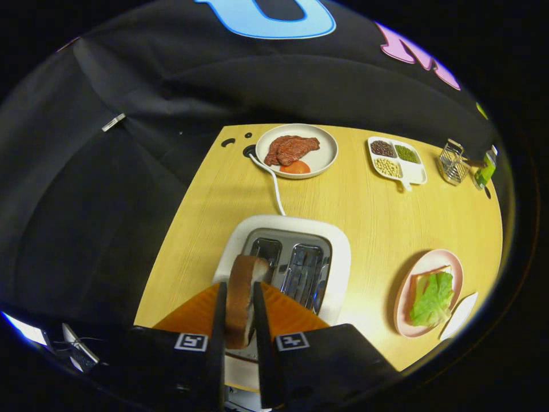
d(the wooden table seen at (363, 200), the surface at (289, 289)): 30.1cm
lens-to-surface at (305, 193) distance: 39.6cm
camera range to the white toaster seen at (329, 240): 16.5cm
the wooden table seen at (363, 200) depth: 36.9cm
